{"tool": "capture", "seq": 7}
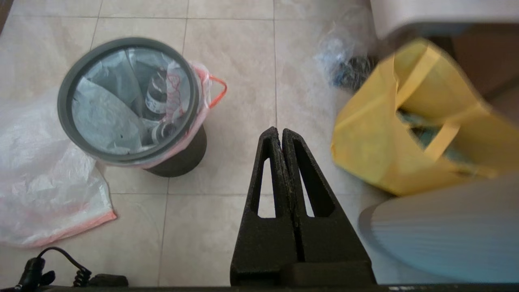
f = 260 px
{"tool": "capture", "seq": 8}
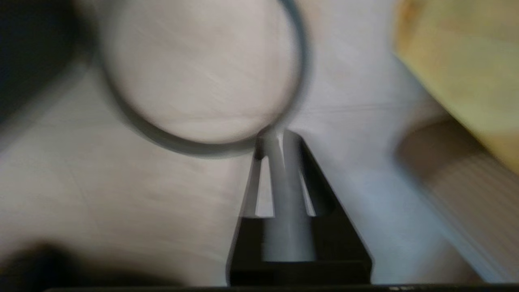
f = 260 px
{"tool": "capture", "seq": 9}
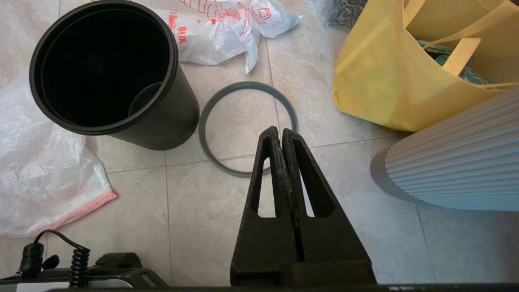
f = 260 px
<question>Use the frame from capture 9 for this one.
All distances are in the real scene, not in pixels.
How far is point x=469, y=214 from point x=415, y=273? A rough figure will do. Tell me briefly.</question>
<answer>Roughly 8 in.</answer>
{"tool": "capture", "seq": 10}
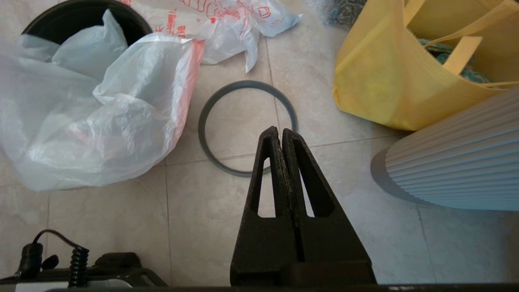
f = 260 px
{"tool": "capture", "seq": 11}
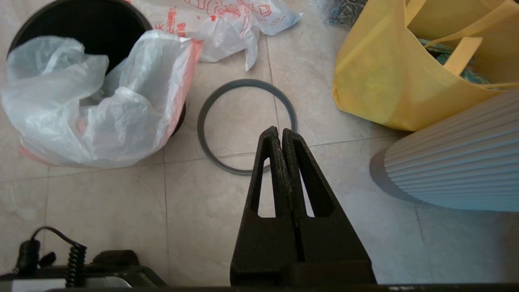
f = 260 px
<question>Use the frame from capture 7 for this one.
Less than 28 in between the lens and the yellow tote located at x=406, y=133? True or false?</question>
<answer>true</answer>
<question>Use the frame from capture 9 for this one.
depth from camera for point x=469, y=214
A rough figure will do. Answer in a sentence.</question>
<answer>I'd estimate 25 in.</answer>
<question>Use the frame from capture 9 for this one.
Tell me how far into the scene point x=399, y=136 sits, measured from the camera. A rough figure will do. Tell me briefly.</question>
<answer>27 in, roughly.</answer>
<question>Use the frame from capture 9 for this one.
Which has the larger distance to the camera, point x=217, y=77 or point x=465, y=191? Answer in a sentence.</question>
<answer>That would be point x=217, y=77.</answer>
